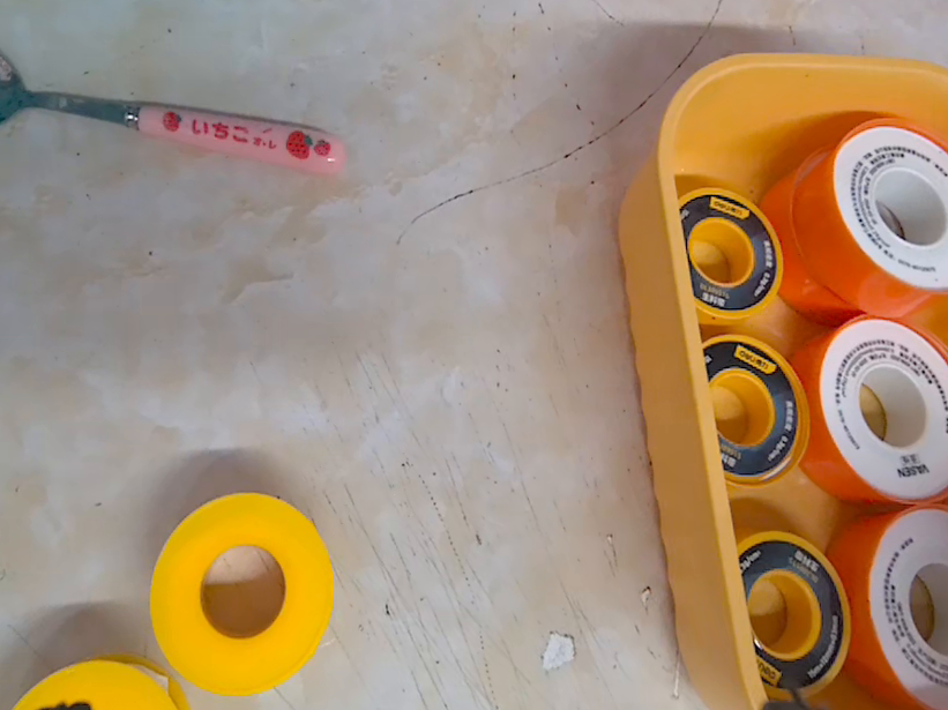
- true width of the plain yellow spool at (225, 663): 6 cm
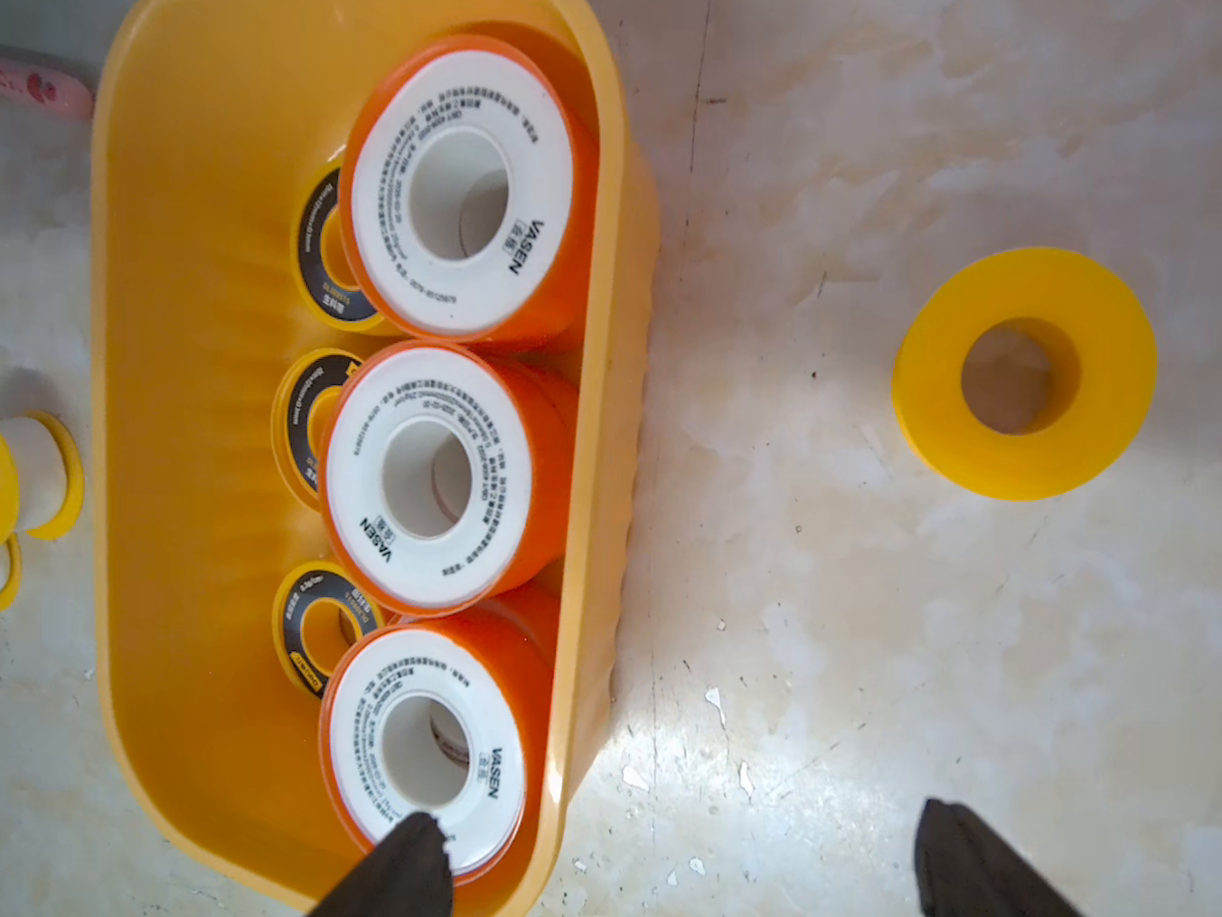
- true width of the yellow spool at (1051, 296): 6 cm
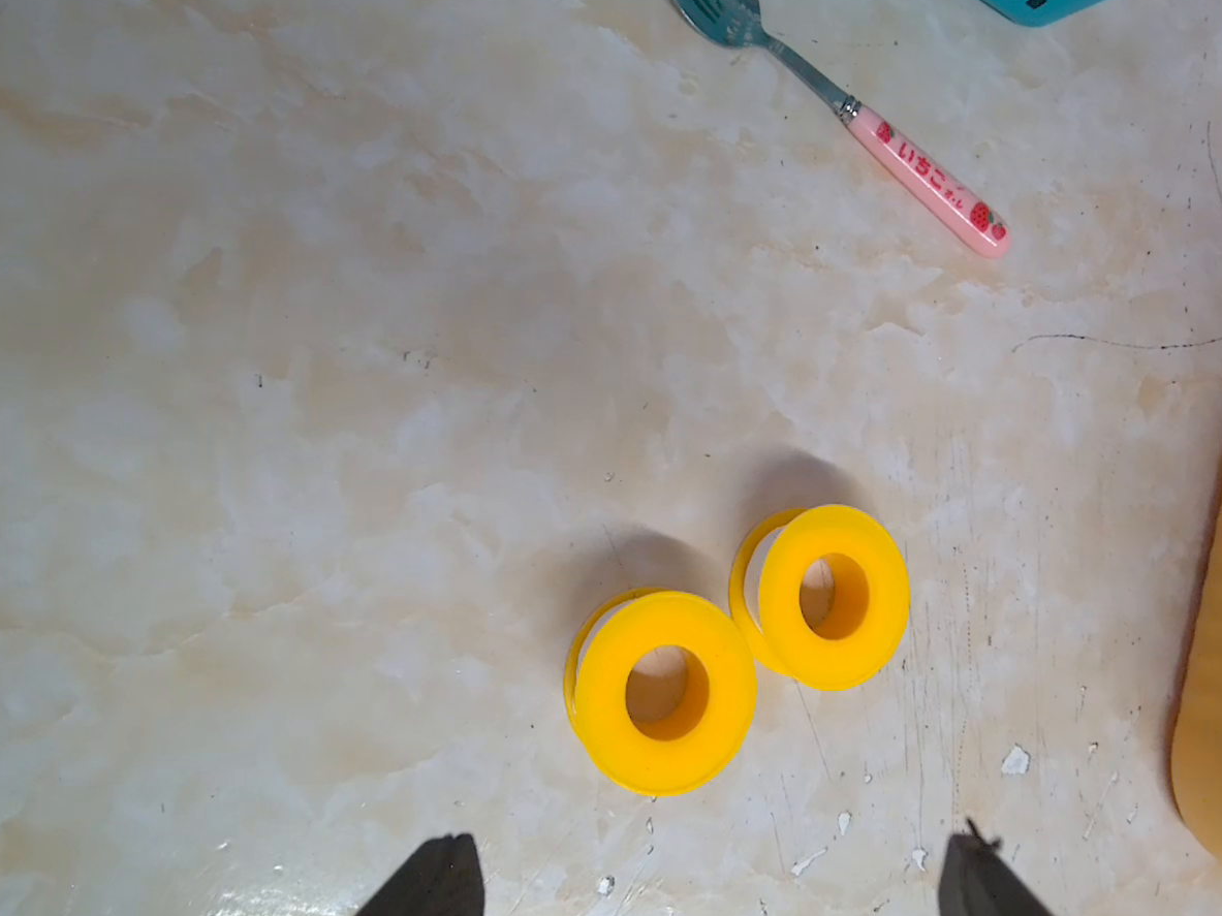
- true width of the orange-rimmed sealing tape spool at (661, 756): 6 cm
